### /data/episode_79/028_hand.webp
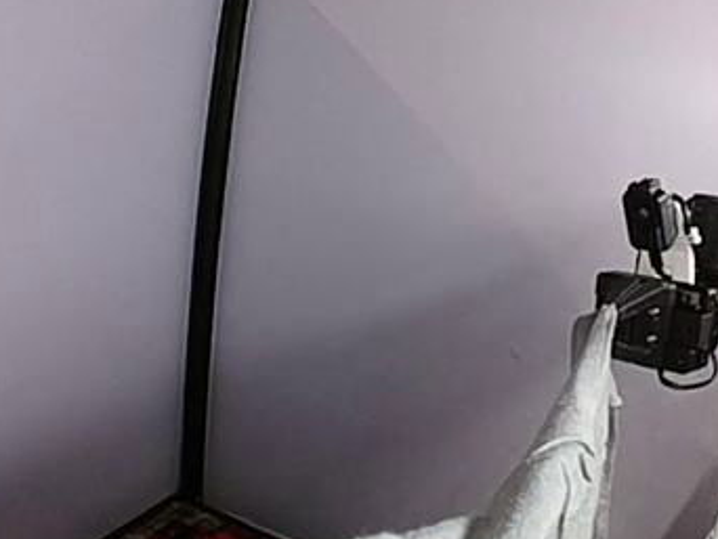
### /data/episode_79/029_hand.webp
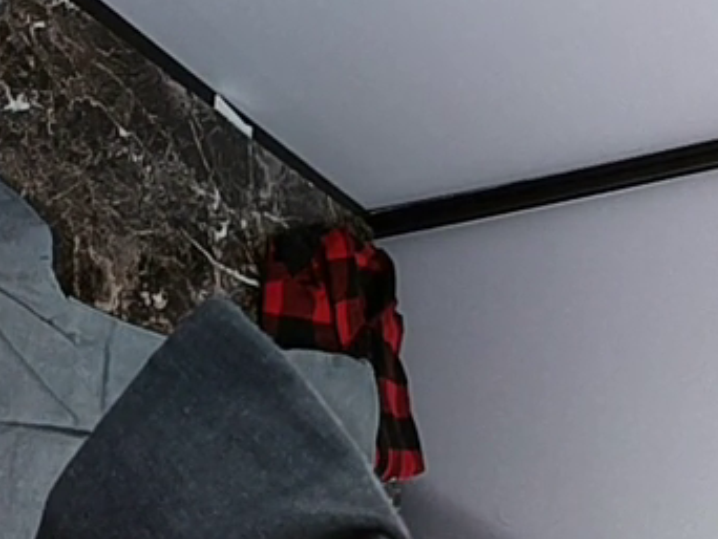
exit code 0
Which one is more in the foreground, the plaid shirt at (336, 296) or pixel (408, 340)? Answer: the plaid shirt at (336, 296)
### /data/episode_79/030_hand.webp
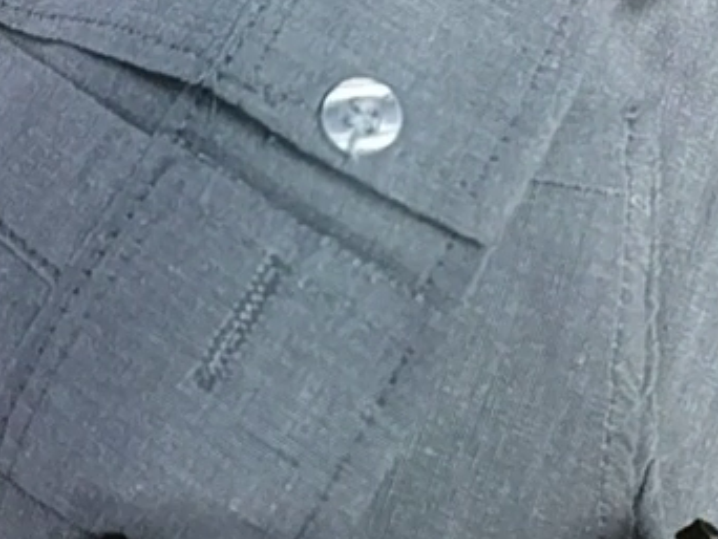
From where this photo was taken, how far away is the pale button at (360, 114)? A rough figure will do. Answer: 4 inches
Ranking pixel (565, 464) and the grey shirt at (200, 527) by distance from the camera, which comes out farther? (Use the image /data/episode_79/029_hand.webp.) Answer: pixel (565, 464)
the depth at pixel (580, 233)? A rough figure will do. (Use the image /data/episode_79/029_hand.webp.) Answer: 35 inches
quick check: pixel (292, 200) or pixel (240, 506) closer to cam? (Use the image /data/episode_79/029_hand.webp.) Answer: pixel (240, 506)
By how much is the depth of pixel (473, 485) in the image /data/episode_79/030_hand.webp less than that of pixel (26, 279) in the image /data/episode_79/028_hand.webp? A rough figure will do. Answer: 28 inches
